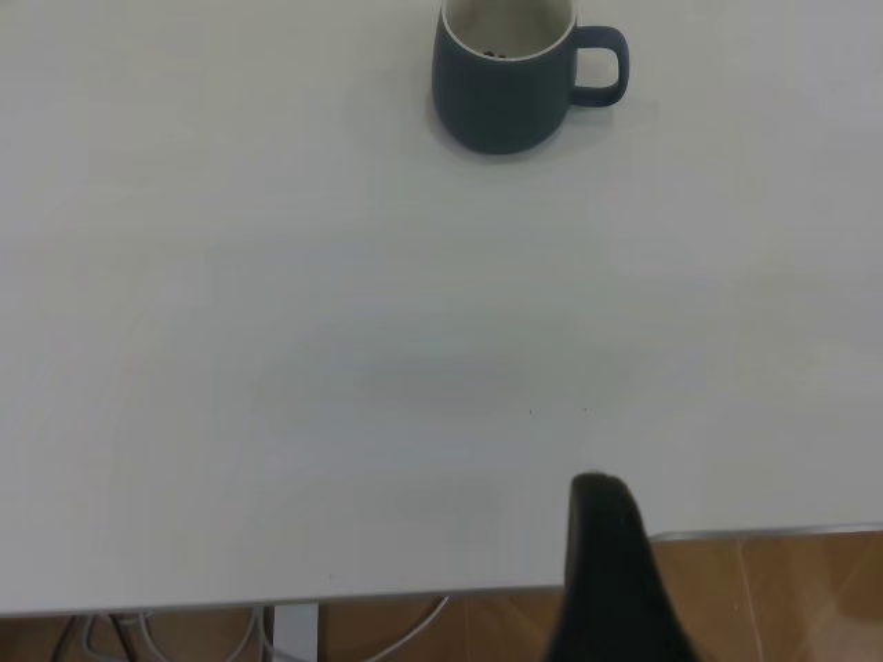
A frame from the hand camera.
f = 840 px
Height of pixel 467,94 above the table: 2 in.
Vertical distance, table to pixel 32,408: 0 in.
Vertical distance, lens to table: 18 in.
